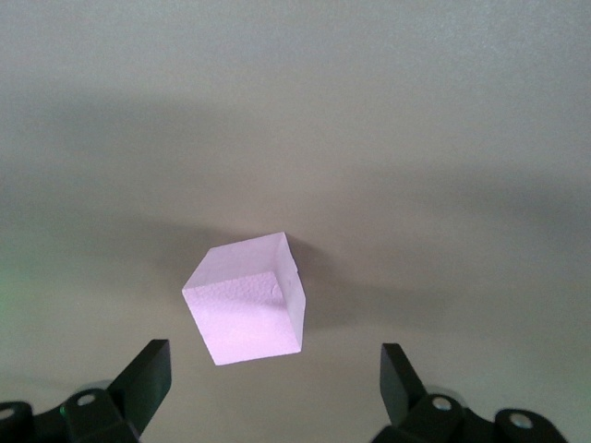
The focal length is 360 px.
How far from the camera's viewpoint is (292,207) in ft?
0.823

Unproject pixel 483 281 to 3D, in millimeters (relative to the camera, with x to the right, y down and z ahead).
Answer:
(138, 42, 265)

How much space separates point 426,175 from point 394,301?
101 mm

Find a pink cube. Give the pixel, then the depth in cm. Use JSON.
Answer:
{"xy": [247, 300], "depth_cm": 21.0}

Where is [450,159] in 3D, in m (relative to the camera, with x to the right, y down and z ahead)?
(0.098, -0.043, 0.231)

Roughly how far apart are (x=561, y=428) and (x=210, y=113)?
0.398 meters

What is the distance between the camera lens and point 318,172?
24.0cm

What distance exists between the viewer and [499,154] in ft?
0.745

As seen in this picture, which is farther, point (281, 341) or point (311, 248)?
point (311, 248)

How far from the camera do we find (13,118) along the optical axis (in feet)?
0.782

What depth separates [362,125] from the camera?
0.225 meters

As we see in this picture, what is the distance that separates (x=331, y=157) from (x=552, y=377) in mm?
265

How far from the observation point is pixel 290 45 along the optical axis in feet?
0.688

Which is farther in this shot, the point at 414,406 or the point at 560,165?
the point at 560,165

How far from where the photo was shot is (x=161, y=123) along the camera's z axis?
0.233 m

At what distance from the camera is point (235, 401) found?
0.333 meters

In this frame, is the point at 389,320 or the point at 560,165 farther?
the point at 389,320

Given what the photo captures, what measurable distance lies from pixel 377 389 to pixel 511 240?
0.558 feet
